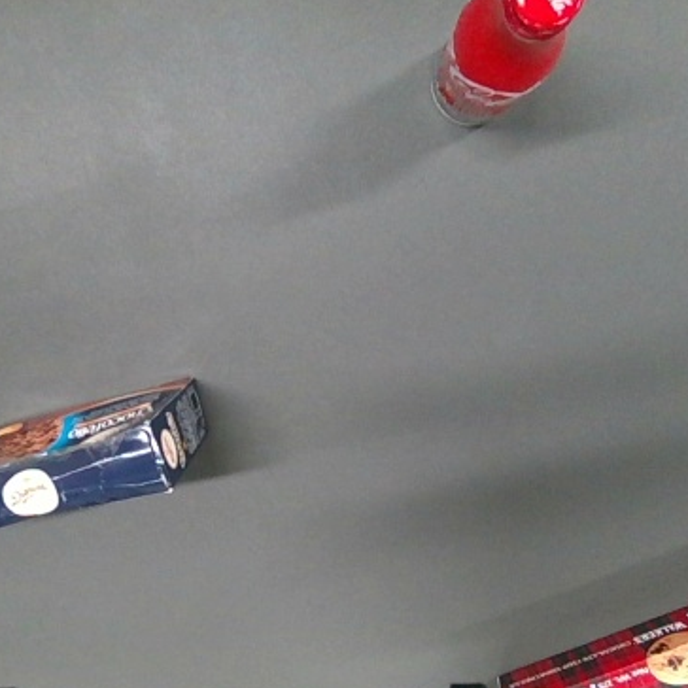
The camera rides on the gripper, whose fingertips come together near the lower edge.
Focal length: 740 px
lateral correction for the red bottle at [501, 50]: right
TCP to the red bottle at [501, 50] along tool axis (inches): 7.3
